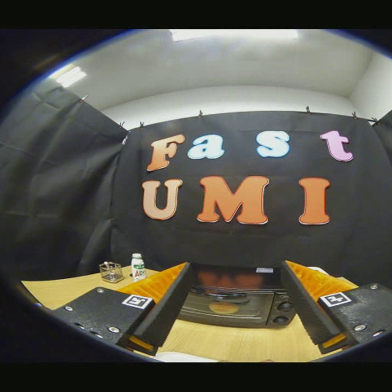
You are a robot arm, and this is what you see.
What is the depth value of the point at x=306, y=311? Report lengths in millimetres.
67 millimetres from the camera.
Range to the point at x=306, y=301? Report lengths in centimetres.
I'd estimate 7.0 centimetres.
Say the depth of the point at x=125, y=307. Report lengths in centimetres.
I'd estimate 7.1 centimetres.
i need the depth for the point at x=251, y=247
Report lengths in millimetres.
It's 832 millimetres away.
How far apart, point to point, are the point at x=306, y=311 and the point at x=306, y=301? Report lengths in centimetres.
0.9 centimetres
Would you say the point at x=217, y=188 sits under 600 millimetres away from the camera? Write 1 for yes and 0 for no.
0
